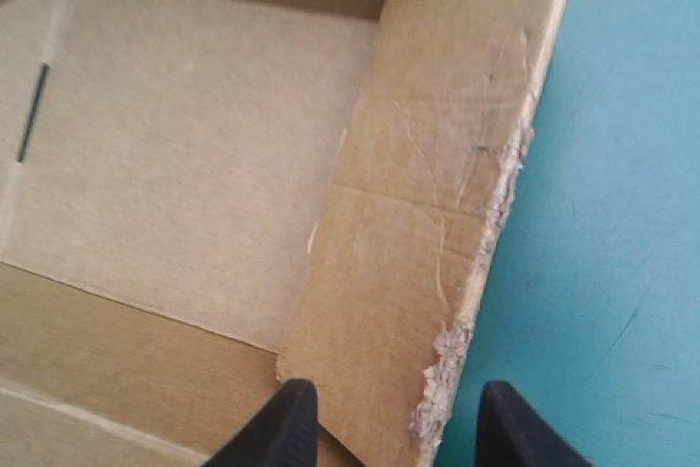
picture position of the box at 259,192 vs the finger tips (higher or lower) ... higher
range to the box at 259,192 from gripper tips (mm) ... 224
